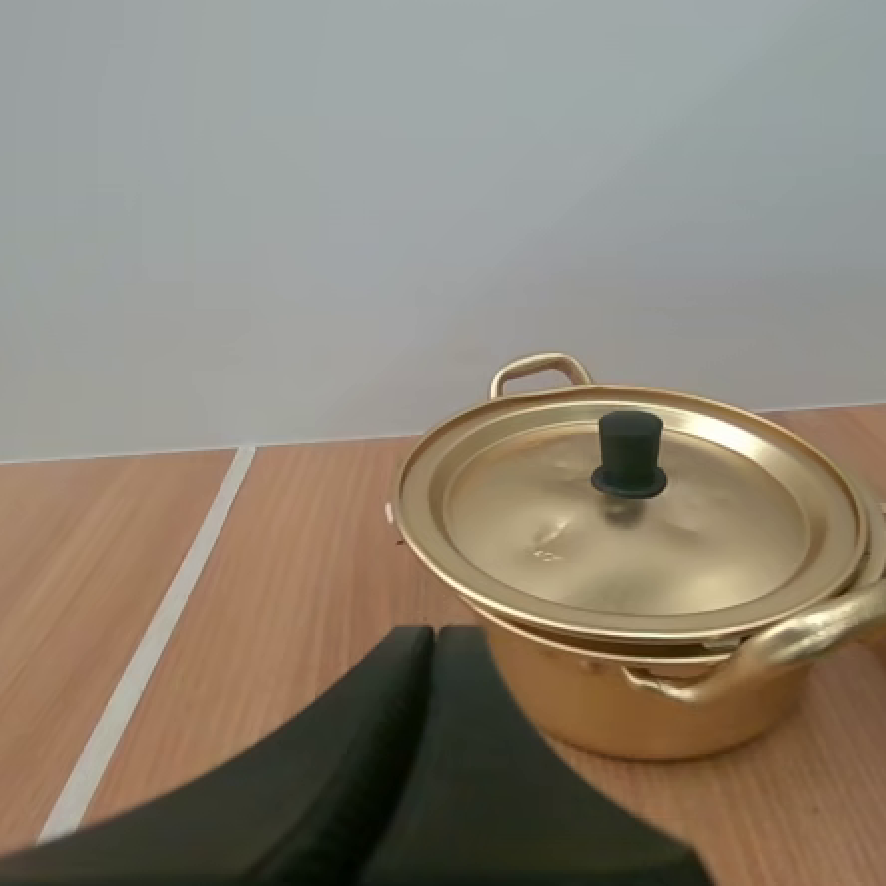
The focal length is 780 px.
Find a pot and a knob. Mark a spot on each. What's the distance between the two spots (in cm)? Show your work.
Pot: pixel (617, 717), depth ≈ 24.9 cm
Knob: pixel (627, 451), depth ≈ 26.9 cm
Offset across the image ≈ 8.6 cm
Depth offset = 26.9 − 24.9 = 2.0 cm
Distance = √(offset across the image² + depth offset²) = √(8.6² + 2.0²) = 8.8 cm
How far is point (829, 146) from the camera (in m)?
0.419
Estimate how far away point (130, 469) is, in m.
0.472
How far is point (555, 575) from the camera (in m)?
0.247
